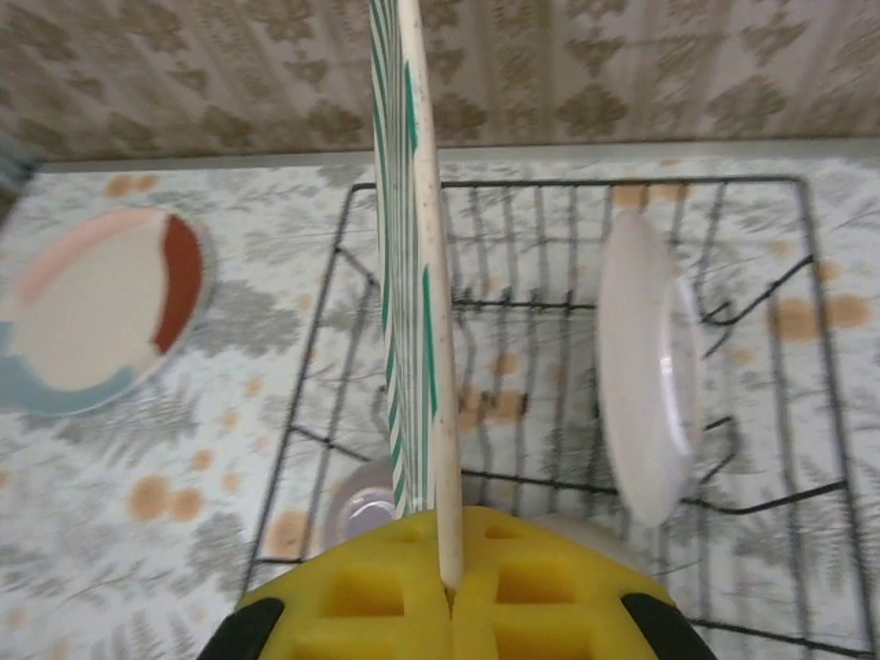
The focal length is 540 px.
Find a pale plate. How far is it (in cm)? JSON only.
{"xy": [649, 337], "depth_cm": 28.3}
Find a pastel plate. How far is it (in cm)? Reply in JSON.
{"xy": [99, 310], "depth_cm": 58.2}
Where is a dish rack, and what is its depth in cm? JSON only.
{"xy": [765, 576], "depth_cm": 36.3}
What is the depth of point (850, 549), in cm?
35.9
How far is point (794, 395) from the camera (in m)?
0.41
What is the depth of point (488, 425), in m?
0.45
